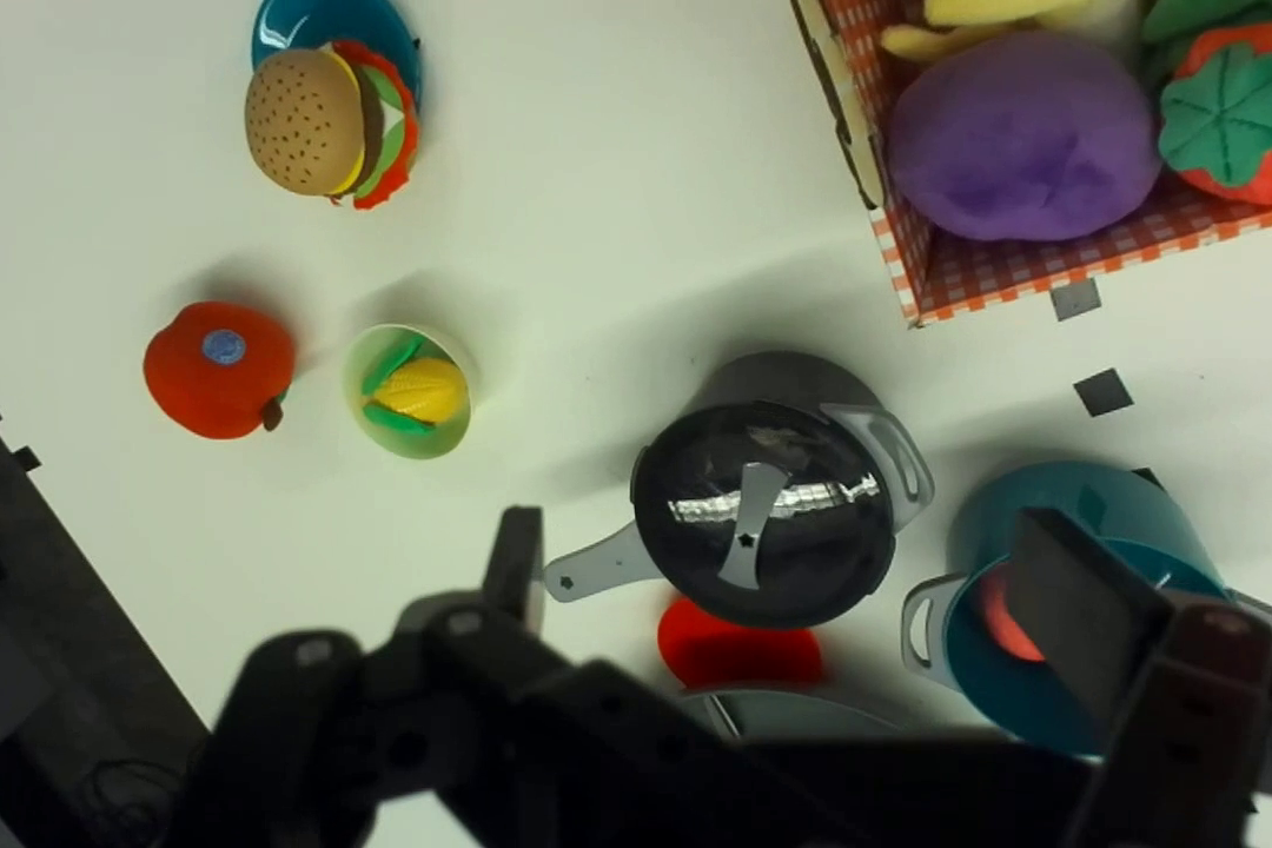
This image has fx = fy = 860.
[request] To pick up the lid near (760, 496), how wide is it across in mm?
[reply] 111
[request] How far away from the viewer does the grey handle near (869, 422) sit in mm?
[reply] 348
